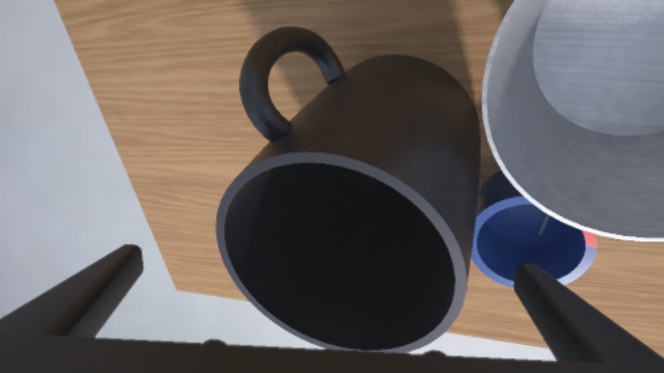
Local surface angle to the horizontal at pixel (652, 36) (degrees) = 0
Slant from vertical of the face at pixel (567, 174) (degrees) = 16
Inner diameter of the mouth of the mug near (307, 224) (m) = 0.085
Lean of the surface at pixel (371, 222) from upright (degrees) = 3
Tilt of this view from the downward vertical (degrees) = 37
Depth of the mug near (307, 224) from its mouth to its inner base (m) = 0.102
